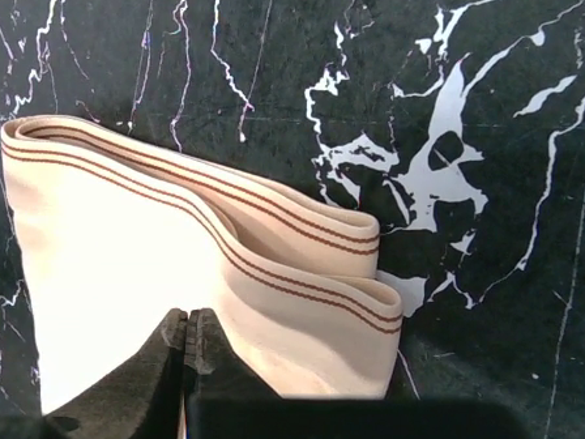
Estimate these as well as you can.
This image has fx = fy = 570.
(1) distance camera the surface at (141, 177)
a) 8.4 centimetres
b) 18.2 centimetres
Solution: b
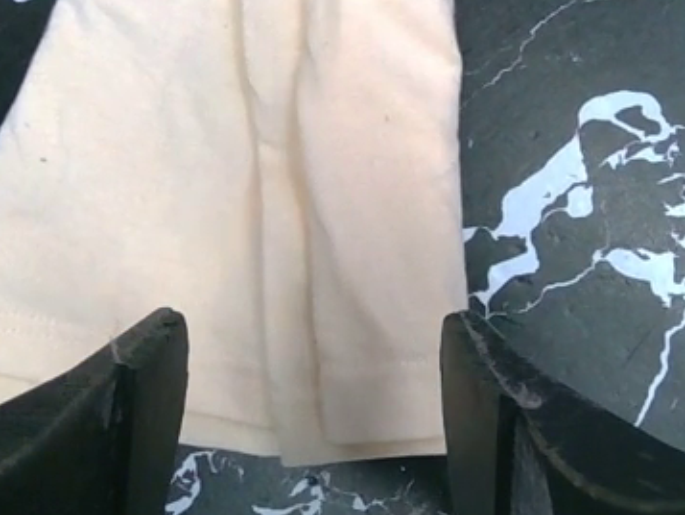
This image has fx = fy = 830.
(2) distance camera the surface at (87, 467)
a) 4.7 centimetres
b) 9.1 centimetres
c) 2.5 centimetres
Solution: b
